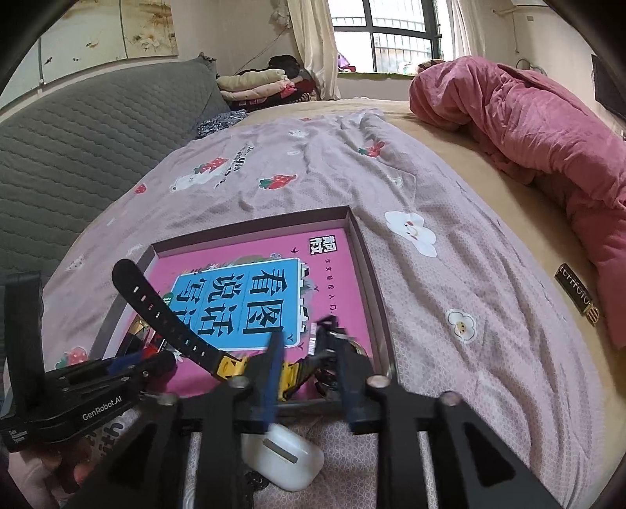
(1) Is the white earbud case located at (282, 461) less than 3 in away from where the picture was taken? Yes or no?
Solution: no
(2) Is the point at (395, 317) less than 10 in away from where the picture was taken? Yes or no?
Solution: yes
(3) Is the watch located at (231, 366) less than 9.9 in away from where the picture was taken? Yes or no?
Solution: yes
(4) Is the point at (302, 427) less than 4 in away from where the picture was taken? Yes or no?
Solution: no
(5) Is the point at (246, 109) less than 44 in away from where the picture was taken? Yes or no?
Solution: no
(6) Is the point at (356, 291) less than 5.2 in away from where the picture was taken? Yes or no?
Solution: no
